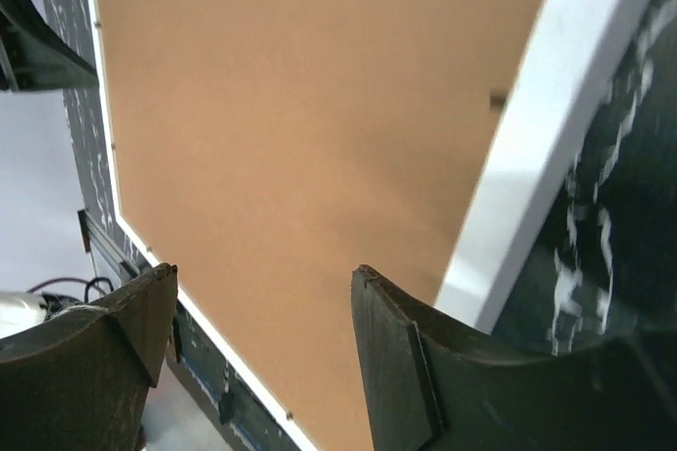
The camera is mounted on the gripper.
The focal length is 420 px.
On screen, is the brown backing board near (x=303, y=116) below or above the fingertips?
The brown backing board near (x=303, y=116) appears above the fingertips in the photo.
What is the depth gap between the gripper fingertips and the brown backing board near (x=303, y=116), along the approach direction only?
Roughly 10.4 cm.
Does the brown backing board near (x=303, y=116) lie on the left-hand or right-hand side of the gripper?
From what I can see, right.
